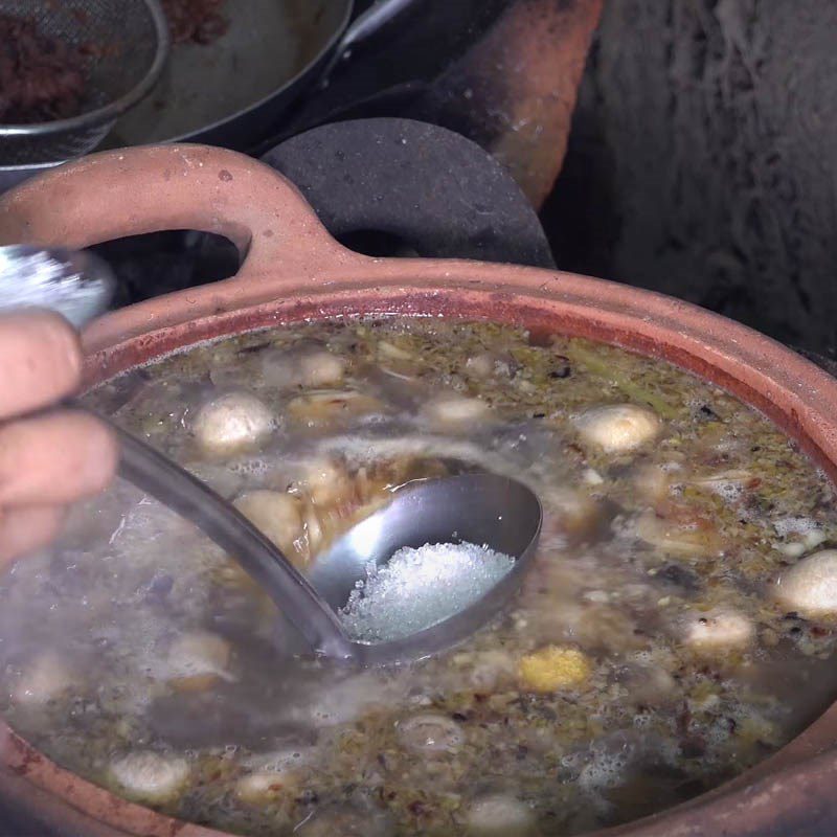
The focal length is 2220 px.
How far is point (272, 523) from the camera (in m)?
0.761
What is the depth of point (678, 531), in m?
0.744
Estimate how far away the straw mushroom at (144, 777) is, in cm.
66.0
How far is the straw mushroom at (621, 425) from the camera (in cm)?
78.0
